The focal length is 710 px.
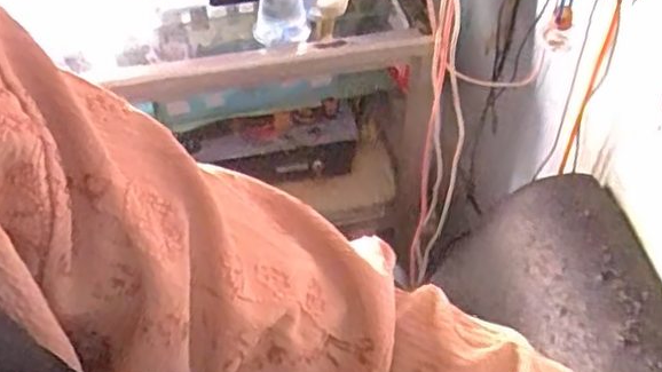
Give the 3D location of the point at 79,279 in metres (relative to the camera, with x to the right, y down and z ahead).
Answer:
(-0.086, 0.032, 0.244)

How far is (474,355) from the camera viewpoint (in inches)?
12.92

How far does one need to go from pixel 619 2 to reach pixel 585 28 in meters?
0.095

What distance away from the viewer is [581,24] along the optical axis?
0.699 meters

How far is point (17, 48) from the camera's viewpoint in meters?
0.218

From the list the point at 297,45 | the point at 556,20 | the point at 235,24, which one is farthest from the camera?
the point at 235,24

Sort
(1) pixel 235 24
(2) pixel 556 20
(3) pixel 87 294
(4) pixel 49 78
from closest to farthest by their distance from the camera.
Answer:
(4) pixel 49 78
(3) pixel 87 294
(2) pixel 556 20
(1) pixel 235 24

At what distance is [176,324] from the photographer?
0.260 metres

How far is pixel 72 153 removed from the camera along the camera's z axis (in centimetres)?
22.8

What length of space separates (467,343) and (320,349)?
0.227ft

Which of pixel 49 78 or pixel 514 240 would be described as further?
pixel 514 240

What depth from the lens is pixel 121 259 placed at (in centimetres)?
24.8

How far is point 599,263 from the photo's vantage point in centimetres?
63.1

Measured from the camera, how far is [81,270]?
0.242 metres

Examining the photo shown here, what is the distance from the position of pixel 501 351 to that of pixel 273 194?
12.7cm

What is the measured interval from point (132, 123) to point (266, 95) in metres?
0.766

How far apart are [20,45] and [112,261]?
0.260 feet

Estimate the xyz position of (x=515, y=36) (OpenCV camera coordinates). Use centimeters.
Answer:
(26.4, -21.5, 99.8)

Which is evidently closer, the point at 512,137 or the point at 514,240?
the point at 514,240

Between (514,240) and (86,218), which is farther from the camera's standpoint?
(514,240)

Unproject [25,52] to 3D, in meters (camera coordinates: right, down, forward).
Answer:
(-0.097, -0.042, 0.219)

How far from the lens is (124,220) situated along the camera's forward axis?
0.772ft

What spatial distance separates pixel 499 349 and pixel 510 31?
763 mm
